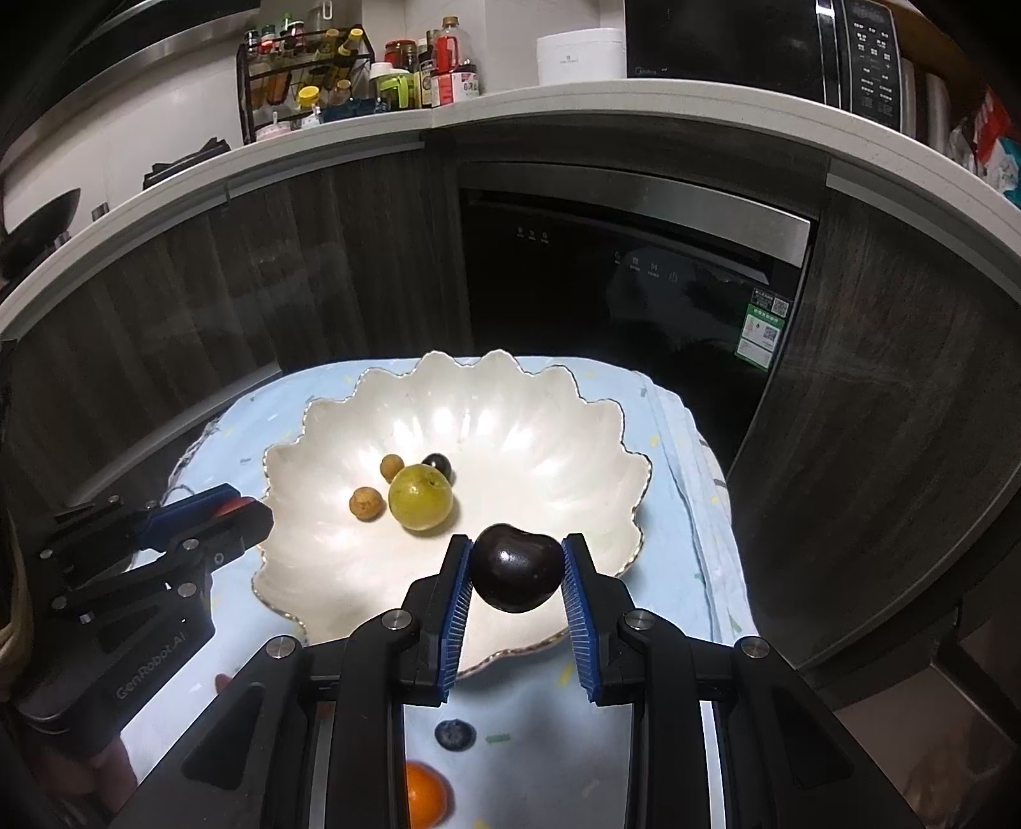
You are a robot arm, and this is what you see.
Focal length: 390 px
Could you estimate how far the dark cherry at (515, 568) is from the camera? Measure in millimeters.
106 mm
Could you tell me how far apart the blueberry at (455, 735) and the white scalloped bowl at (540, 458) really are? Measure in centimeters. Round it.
22 cm
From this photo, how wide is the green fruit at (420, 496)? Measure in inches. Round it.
2 in
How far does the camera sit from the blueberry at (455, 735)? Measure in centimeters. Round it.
17 cm
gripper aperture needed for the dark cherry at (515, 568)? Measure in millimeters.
27 mm
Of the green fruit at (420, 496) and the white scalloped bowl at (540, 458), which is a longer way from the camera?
The white scalloped bowl
